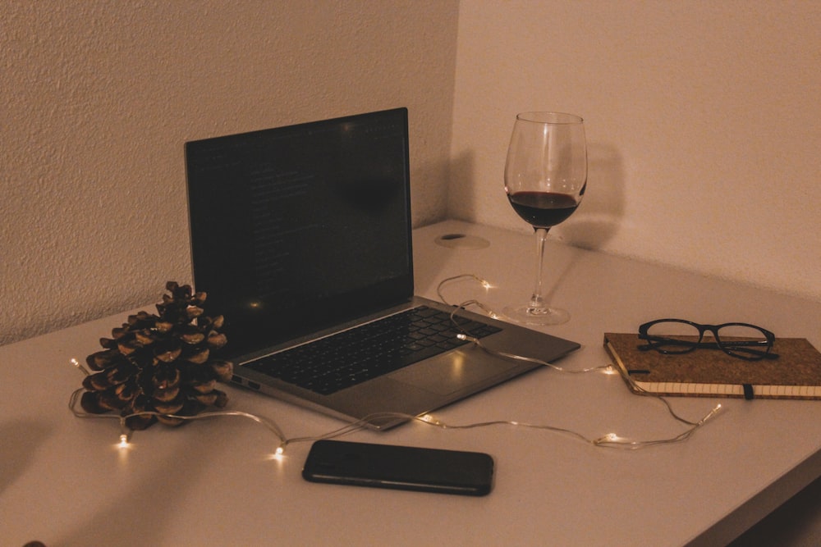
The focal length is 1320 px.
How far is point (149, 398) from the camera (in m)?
1.070
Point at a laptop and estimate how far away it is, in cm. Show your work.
Location: (332, 272)
Edges: (208, 141), (454, 400)
Size in pixels = √((454 − 208)² + (400 − 141)²) = 357 px
Actual size ≈ 32.9 cm
Distance from the camera = focal length × actual size / size in pixels = 1320 × 32.9 / 357 = 121.6 cm
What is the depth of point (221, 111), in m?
1.372
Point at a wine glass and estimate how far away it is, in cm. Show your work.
Location: (545, 189)
Edges: (535, 324), (550, 112)
Size in pixels = √((550 − 535)² + (324 − 112)²) = 213 px
Actual size ≈ 21.1 cm
Distance from the camera = focal length × actual size / size in pixels = 1320 × 21.1 / 213 = 130.8 cm
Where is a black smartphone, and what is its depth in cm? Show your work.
Location: (399, 467)
Edges: (305, 460), (493, 475)
Size in pixels = √((493 − 305)² + (475 − 460)²) = 189 px
Actual size ≈ 14.5 cm
Distance from the camera = focal length × actual size / size in pixels = 1320 × 14.5 / 189 = 101.3 cm
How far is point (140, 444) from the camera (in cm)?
105.6
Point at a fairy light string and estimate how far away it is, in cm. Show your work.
Location: (428, 421)
Edges: (73, 407), (718, 407)
Size in pixels = 718 − 73 = 645 px
Actual size ≈ 52.9 cm
Distance from the camera = focal length × actual size / size in pixels = 1320 × 52.9 / 645 = 108.3 cm
